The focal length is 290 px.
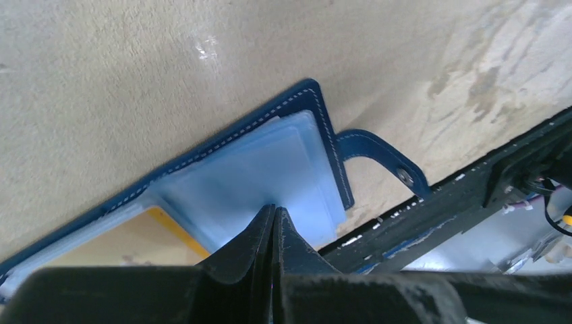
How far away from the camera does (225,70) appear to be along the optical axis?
0.350 feet

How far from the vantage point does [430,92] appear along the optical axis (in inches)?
6.63

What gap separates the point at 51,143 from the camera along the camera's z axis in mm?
95

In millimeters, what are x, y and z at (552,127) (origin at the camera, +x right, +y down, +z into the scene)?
(255, -36, 280)

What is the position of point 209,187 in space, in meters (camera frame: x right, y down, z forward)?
(-0.036, 0.010, 0.127)

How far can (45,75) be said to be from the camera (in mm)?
84

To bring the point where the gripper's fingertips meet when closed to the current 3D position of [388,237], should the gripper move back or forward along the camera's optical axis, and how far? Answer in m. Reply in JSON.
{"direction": "forward", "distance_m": 0.111}

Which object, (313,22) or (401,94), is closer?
(313,22)

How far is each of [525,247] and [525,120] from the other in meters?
0.503

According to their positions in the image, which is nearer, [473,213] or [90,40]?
[90,40]

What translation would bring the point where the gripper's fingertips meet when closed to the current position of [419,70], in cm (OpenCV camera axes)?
(7.6, -7.4, 0.4)

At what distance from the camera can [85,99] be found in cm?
9.2

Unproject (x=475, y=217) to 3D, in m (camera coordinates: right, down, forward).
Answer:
(0.211, 0.060, 0.328)

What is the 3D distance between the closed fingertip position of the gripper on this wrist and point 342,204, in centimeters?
5.6

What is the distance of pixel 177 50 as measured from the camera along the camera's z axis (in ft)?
0.313

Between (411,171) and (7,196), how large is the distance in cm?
16.1

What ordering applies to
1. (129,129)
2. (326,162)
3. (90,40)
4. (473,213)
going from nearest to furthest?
(90,40) < (129,129) < (326,162) < (473,213)

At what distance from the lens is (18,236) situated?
0.109 meters

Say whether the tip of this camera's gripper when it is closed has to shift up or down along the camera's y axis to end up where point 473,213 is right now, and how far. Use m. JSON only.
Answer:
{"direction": "down", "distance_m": 0.031}

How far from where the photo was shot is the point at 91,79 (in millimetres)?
89

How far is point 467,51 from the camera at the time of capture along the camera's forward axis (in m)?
0.161

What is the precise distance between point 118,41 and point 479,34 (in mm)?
173

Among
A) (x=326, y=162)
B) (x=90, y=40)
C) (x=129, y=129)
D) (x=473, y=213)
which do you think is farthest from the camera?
(x=473, y=213)

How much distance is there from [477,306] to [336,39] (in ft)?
0.348

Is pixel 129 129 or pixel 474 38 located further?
pixel 474 38

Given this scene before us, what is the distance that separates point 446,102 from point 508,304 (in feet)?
0.438

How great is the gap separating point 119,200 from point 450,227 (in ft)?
1.032
